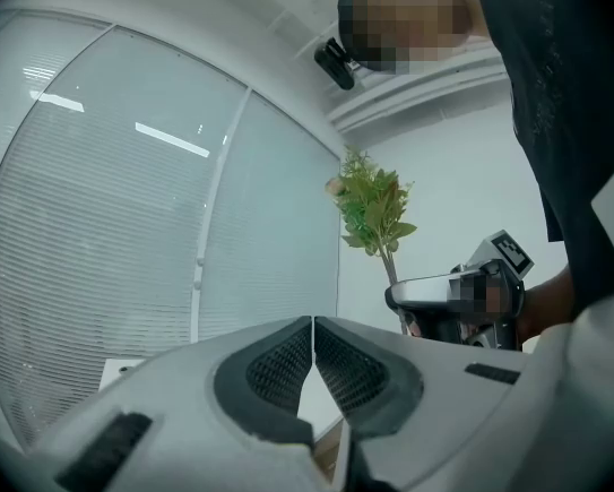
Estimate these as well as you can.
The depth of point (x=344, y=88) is 1226 mm.
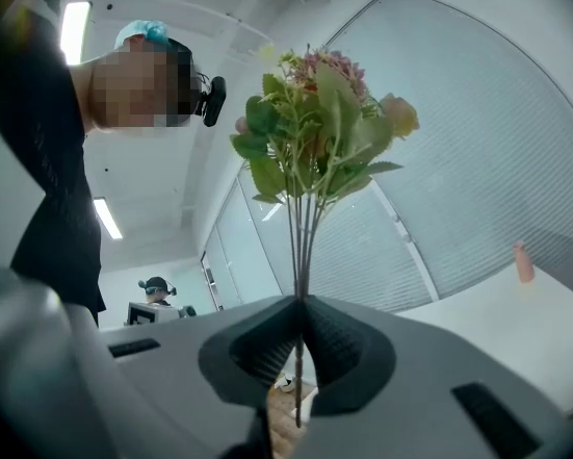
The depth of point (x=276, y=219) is 1249 mm.
